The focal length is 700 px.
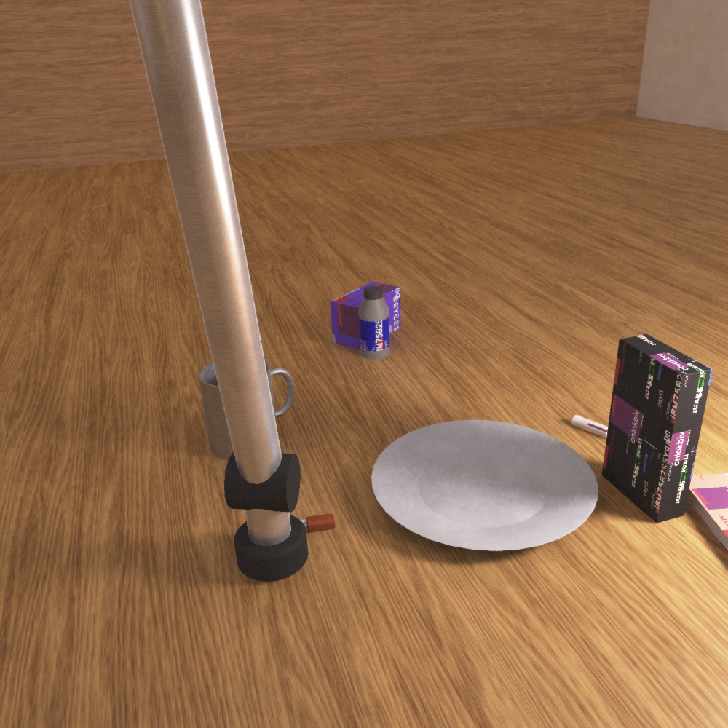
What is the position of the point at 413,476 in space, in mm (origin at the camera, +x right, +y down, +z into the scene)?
(58, 133, 828)

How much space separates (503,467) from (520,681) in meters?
0.30

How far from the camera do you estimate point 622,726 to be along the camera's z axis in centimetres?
53.4

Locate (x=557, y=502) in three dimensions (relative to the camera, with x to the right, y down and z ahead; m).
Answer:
(0.212, 0.152, 0.770)

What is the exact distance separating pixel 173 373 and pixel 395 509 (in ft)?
1.69

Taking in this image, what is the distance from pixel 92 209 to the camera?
2213 mm

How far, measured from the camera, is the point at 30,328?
4.326 ft

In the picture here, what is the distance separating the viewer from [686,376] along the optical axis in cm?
66.9

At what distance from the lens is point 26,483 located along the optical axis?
859 millimetres

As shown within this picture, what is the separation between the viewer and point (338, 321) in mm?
1176

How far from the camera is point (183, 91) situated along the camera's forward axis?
0.45 metres

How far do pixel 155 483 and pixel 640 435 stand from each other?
1.833 ft

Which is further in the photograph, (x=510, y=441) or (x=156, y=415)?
(x=156, y=415)

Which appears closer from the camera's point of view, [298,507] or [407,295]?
[298,507]

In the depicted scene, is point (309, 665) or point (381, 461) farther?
point (381, 461)

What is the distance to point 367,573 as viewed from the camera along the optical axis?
69.4cm

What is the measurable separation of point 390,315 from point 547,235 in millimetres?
708
